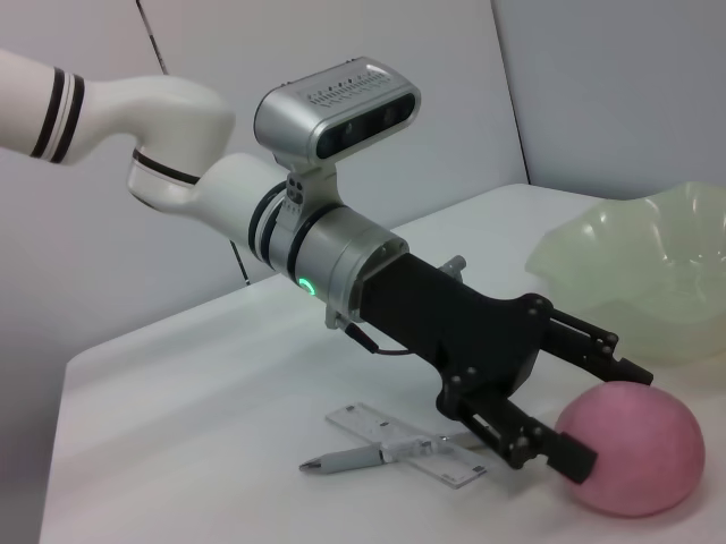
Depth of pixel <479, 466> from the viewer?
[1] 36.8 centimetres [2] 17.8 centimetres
[1]
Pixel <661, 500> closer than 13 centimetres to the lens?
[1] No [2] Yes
[1]
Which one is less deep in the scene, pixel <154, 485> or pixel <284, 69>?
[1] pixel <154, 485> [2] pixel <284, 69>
[1]
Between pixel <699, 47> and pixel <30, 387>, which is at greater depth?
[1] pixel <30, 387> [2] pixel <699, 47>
[1]
